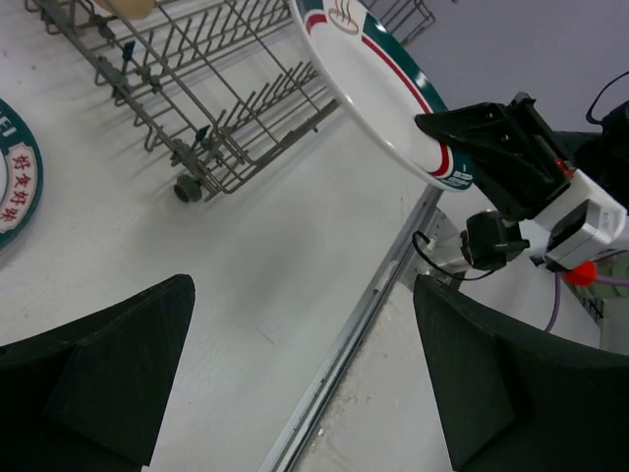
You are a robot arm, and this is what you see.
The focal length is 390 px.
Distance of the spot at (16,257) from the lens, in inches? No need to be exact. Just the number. 14
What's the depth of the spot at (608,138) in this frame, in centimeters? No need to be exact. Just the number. 34
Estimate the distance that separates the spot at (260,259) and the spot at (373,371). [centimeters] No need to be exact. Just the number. 23
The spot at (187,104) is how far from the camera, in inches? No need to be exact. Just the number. 20
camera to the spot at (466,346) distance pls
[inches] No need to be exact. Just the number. 4
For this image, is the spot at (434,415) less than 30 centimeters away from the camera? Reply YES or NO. NO
